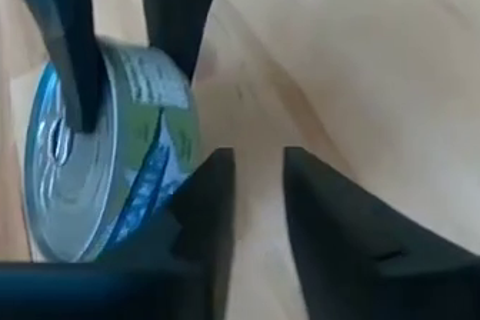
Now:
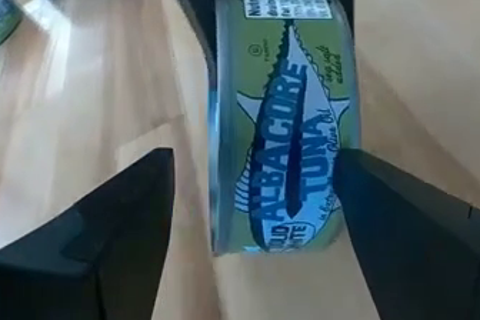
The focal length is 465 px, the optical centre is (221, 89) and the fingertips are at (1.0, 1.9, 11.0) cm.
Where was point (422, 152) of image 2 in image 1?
[276, 89]
